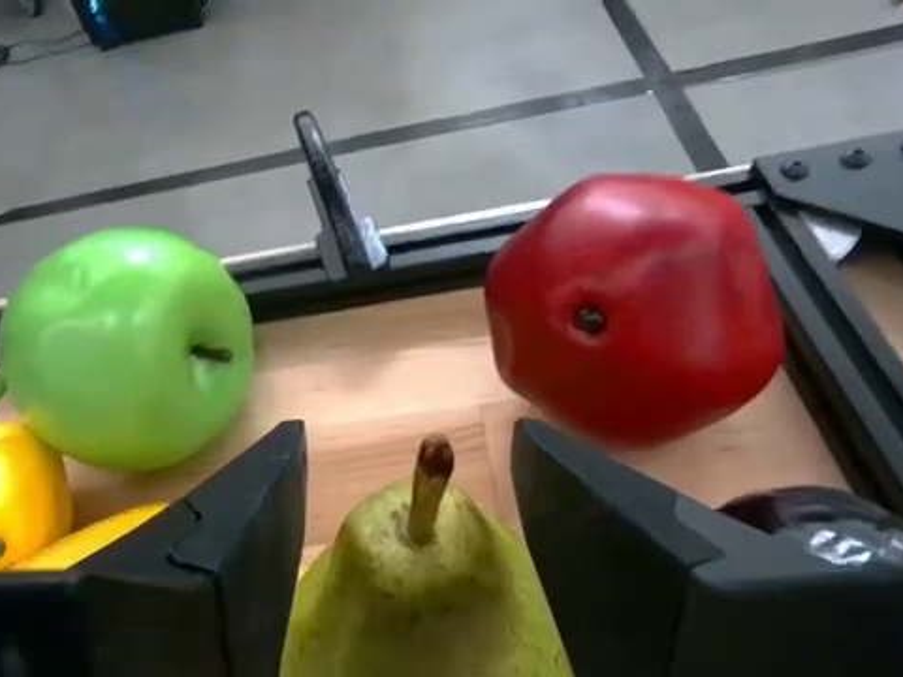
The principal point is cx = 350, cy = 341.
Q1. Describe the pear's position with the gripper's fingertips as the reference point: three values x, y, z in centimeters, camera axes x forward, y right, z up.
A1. (-0.5, 0.1, -2.5)

